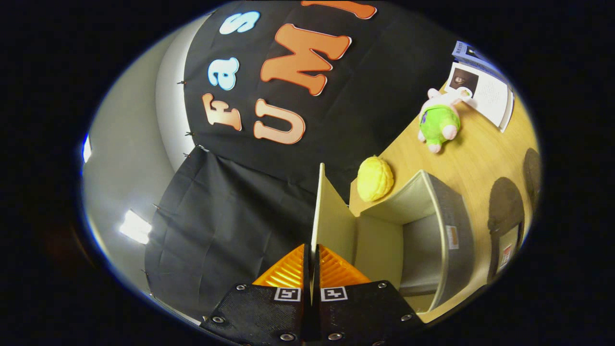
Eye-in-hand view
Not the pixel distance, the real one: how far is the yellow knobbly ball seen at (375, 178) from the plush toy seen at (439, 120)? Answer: 30.6 centimeters
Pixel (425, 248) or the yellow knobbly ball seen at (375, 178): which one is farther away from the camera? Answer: the yellow knobbly ball seen at (375, 178)
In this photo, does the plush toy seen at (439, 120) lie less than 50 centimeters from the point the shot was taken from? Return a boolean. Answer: true
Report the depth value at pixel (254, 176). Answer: 111.9 centimeters
